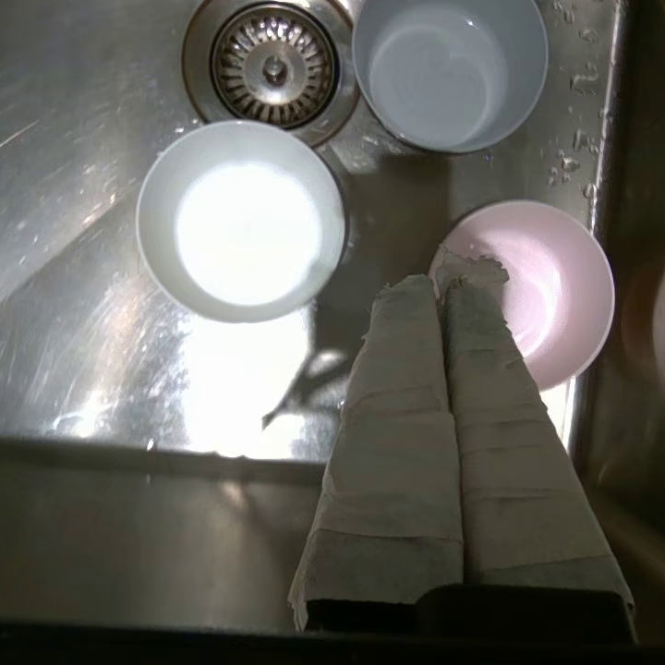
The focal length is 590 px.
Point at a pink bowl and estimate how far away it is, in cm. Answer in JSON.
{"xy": [556, 287], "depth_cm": 44.1}
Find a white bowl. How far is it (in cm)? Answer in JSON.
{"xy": [241, 223], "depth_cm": 39.6}
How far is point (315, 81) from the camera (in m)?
0.405
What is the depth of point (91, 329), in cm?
39.6
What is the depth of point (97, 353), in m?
0.398
